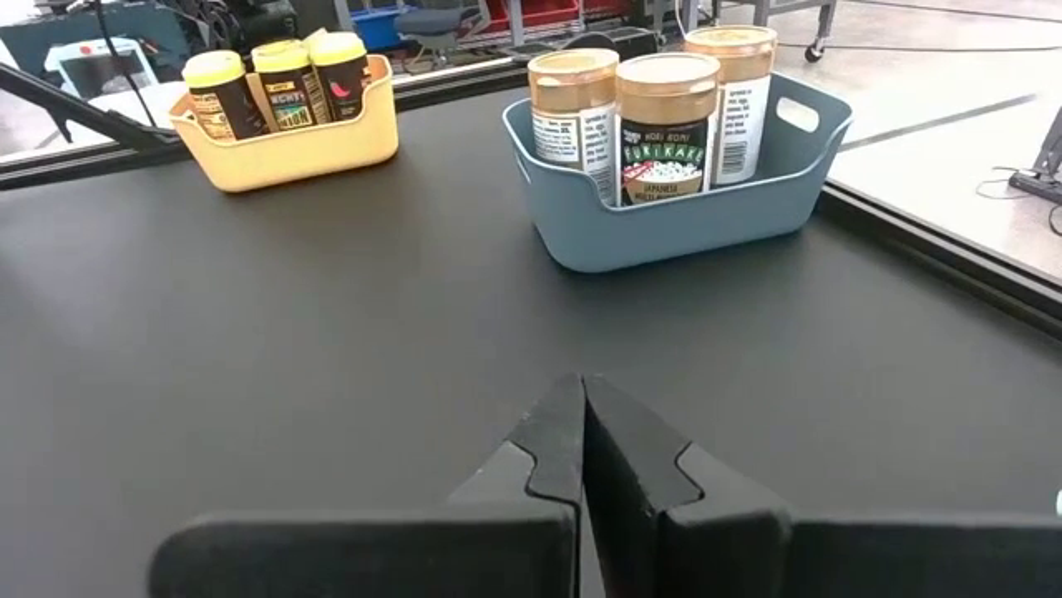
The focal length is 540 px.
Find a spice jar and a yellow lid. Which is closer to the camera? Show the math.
Spice jar: pixel (666, 82), depth ≈ 28.5 cm
Yellow lid: pixel (211, 68), depth ≈ 46.5 cm
Comparison: 28.5 < 46.5
Closer: spice jar
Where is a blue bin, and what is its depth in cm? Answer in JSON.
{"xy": [603, 238], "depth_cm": 31.9}
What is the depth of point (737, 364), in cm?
26.8
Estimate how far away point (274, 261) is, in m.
0.400
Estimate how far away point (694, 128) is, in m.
0.301
